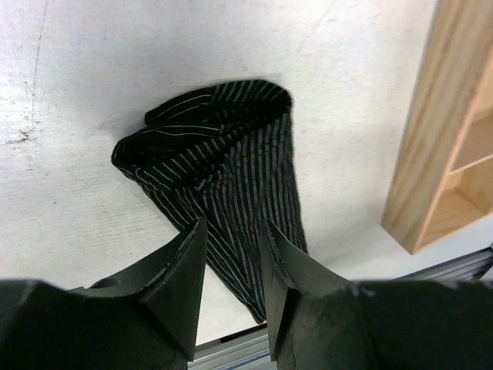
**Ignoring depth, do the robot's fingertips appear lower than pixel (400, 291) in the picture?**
No.

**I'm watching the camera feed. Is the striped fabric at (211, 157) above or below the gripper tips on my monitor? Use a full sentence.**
In the shot, the striped fabric at (211, 157) is above the gripper tips.

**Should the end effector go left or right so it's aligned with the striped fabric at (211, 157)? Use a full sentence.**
To reach the striped fabric, the hand has to go left.

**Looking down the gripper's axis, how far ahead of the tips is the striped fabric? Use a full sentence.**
Counting only the direction the gripper points, the striped fabric is ahead of the jaw tips by 6.1 centimetres.

